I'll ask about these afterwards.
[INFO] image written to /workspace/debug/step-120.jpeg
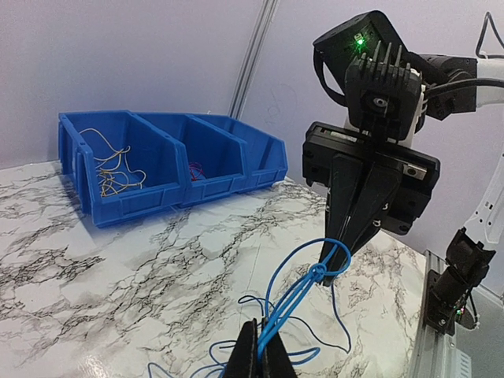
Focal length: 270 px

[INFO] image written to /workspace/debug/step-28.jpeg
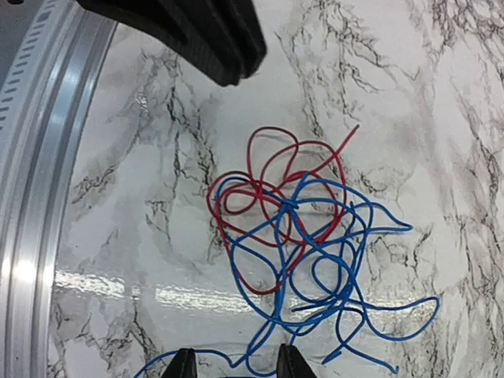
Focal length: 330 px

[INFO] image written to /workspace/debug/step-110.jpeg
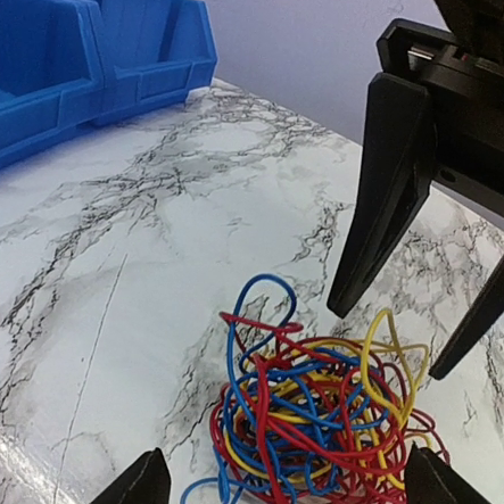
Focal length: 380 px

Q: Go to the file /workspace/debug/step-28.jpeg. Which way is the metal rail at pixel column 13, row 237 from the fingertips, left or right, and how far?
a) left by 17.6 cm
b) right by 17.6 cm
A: a
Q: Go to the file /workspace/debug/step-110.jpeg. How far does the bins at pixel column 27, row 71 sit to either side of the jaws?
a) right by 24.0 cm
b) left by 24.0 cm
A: b
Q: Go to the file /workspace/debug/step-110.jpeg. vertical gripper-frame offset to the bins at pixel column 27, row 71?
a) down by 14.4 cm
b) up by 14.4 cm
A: b
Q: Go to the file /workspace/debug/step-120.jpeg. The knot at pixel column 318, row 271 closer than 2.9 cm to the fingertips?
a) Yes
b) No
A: b
